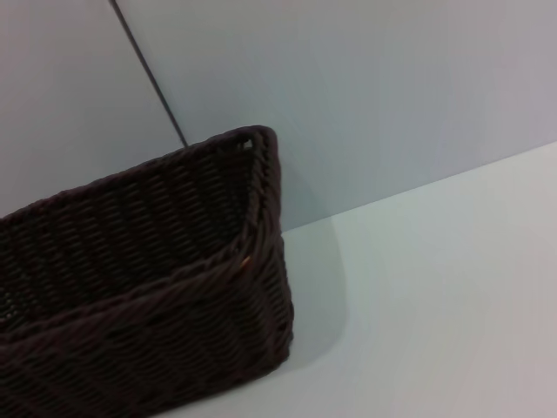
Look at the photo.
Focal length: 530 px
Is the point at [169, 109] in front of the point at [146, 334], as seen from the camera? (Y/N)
N
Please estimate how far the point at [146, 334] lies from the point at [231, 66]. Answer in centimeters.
21.8
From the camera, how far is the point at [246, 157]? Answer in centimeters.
41.0
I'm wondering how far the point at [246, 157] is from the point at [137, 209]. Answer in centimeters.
9.9
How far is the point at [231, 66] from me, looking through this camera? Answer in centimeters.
39.7
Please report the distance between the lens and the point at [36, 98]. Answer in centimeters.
40.1
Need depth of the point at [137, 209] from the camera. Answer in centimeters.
42.6
